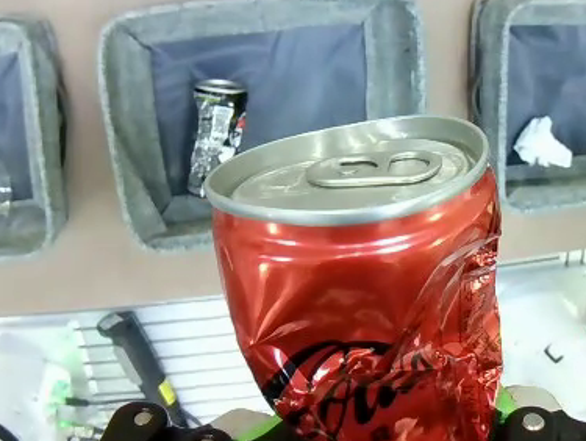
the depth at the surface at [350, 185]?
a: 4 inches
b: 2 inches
a

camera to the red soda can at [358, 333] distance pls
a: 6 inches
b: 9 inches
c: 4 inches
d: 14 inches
c

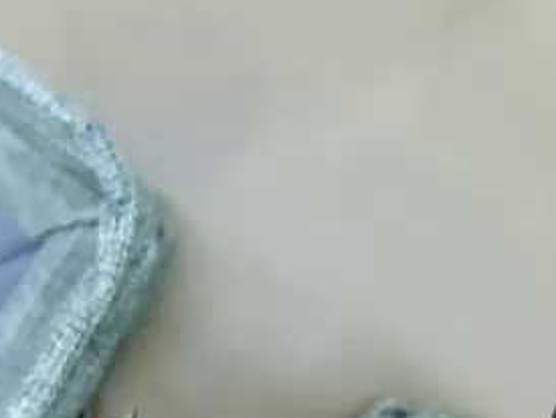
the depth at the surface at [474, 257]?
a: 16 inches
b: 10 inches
b

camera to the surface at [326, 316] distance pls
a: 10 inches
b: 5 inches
a

